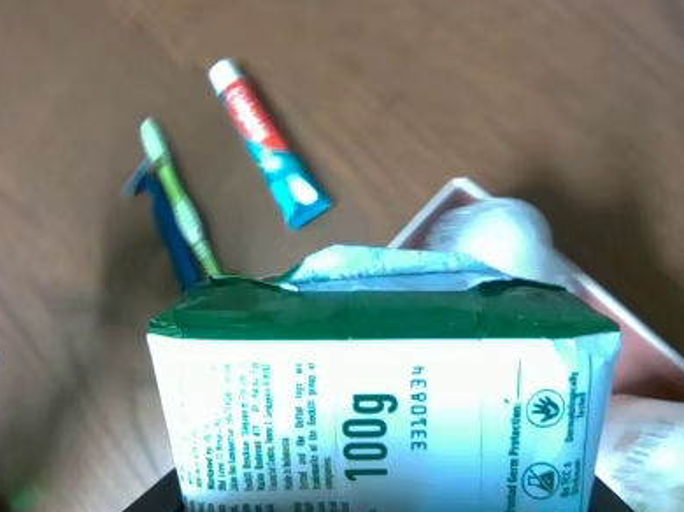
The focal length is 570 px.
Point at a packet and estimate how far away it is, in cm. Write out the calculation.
Pixel: (383, 381)
Edge pixels: (169, 424), (602, 424)
Apparent size = 602 - 169 = 433 px
Actual size ≈ 5.1 cm
Depth = focal length · actual size / apparent size = 570 · 5.1 / 433 = 6.7 cm
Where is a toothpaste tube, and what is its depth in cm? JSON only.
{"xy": [302, 200], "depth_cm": 41.3}
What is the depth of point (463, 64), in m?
0.41
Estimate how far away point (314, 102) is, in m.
0.43
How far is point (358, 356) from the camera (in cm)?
6.3
